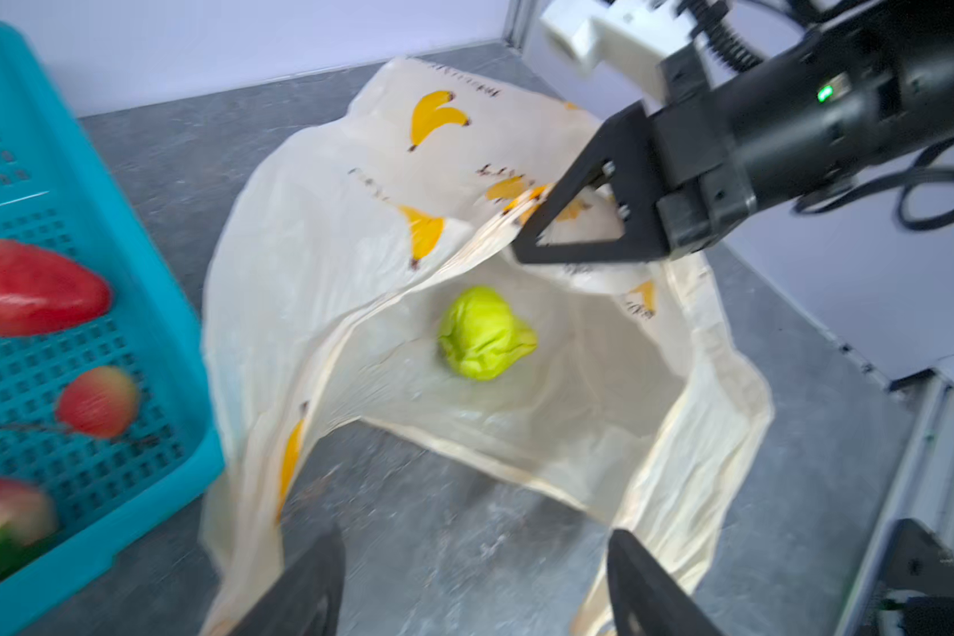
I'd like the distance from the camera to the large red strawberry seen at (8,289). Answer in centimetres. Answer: Approx. 23.4 centimetres.
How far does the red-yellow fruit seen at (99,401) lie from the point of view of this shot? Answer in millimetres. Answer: Approx. 225 millimetres.
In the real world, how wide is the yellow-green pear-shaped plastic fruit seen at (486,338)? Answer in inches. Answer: Approx. 2.4 inches.
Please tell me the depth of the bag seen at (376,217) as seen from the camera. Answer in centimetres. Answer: Approx. 21.2 centimetres.
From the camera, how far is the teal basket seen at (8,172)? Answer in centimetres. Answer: Approx. 29.5 centimetres.
